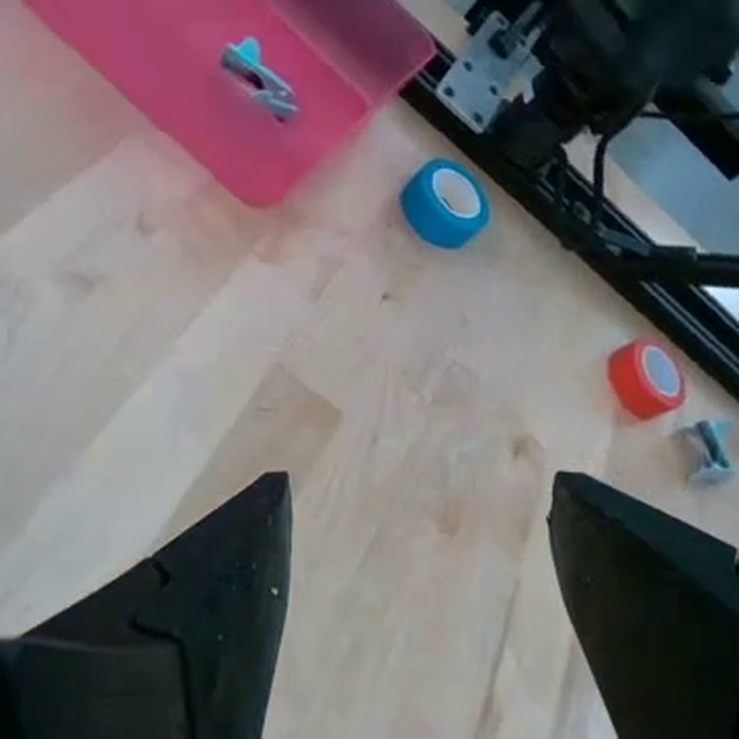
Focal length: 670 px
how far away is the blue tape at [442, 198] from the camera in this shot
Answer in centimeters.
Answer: 45.8 centimeters.
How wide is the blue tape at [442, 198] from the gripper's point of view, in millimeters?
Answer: 59 millimeters.
